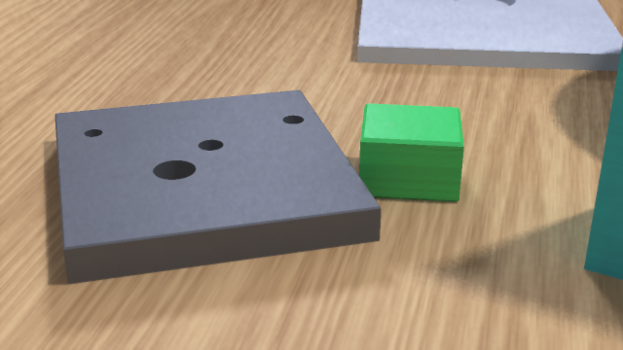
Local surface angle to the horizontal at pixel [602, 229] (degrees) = 90
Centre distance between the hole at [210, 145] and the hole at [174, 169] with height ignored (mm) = 21
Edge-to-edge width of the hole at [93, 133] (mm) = 6
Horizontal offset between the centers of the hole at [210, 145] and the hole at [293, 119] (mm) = 34
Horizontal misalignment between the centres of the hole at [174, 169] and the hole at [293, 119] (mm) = 54
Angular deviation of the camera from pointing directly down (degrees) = 62
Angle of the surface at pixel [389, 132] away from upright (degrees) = 90
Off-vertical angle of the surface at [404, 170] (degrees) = 0
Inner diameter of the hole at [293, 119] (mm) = 8
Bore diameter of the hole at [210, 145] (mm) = 8
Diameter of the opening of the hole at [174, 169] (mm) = 14
